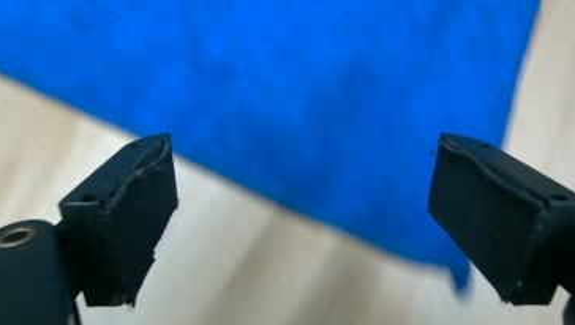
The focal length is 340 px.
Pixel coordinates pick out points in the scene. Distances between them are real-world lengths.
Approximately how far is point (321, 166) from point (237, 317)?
6.6cm

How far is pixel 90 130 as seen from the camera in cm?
15.6

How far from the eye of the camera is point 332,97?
0.16 m

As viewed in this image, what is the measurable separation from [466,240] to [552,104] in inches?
4.39

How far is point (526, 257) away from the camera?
0.07m

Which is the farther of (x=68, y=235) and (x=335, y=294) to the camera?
(x=335, y=294)

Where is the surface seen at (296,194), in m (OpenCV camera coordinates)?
(0.004, 0.013, 0.142)

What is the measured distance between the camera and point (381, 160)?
142mm

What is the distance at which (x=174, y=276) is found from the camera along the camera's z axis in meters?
0.13

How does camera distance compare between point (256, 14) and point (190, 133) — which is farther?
point (256, 14)

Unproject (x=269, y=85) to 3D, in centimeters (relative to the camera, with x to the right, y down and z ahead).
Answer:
(-0.9, -3.6, 16.2)

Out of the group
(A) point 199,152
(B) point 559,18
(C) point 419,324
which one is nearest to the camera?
(C) point 419,324

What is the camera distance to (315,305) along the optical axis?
126 millimetres

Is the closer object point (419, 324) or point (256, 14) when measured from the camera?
point (419, 324)

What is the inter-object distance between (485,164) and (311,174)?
6.7cm

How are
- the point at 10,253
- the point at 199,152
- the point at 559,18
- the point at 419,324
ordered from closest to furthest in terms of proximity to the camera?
the point at 10,253
the point at 419,324
the point at 199,152
the point at 559,18

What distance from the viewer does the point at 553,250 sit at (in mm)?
70

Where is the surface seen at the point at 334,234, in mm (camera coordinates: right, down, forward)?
(18, 28, 136)

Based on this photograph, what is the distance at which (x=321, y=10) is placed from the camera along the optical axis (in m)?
0.18

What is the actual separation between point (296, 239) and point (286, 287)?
0.02 metres

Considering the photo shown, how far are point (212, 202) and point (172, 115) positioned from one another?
0.05 m

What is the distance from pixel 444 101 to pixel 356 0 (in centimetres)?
7.2

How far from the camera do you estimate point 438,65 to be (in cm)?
16.5
